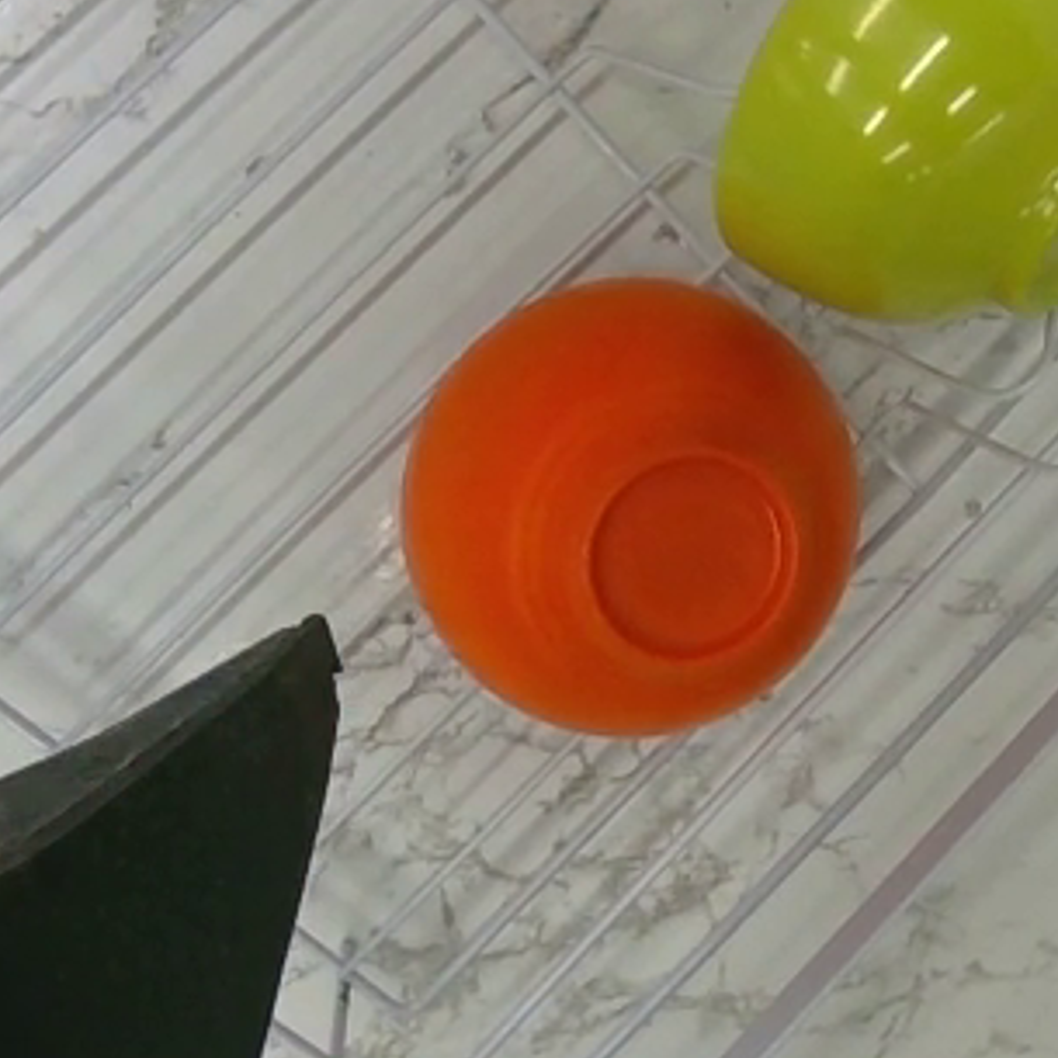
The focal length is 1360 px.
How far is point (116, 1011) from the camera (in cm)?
9.7
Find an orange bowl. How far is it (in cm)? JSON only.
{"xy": [636, 490], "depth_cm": 27.9}
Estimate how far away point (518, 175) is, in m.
0.340
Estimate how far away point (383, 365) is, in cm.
33.7
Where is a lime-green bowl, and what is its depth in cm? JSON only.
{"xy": [959, 126], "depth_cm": 25.2}
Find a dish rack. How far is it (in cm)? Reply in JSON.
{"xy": [126, 74], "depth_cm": 31.0}
